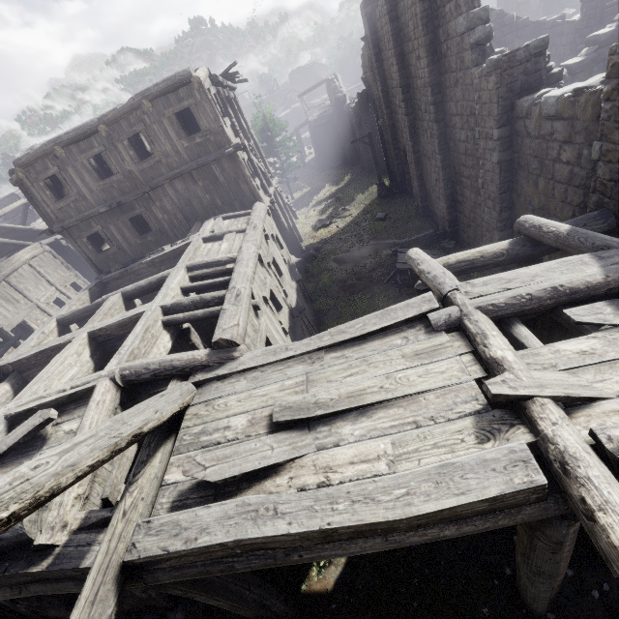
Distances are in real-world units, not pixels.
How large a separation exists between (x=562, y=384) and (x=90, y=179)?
17.6 m

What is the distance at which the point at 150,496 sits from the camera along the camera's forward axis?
4.10 meters

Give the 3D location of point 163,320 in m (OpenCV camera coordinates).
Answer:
(-3.41, 0.26, 7.25)

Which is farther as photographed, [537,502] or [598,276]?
[598,276]

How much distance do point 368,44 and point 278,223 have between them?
1319cm

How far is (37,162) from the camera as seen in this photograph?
1334cm

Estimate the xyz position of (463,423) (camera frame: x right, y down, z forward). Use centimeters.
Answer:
(163, 120, 326)

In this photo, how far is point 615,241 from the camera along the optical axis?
4.35 meters

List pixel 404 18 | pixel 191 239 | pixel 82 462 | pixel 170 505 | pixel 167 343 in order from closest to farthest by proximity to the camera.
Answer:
1. pixel 82 462
2. pixel 170 505
3. pixel 167 343
4. pixel 191 239
5. pixel 404 18

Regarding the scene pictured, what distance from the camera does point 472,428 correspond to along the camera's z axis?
3.18 meters

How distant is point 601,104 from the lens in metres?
6.01

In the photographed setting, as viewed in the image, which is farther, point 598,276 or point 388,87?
point 388,87

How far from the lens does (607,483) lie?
2420 mm

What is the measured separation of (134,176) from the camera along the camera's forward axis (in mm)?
13742

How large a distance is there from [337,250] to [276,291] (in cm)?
1113

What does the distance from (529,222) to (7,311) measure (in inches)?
1118

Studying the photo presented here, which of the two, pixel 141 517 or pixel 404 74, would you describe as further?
pixel 404 74

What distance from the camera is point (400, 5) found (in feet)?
44.8

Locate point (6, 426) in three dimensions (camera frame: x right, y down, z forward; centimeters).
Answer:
(-556, 214, 568)

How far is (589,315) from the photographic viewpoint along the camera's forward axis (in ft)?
12.3

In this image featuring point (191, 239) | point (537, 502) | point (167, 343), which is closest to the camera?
point (537, 502)

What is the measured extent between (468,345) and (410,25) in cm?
1457

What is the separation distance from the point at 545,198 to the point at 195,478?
1047 centimetres
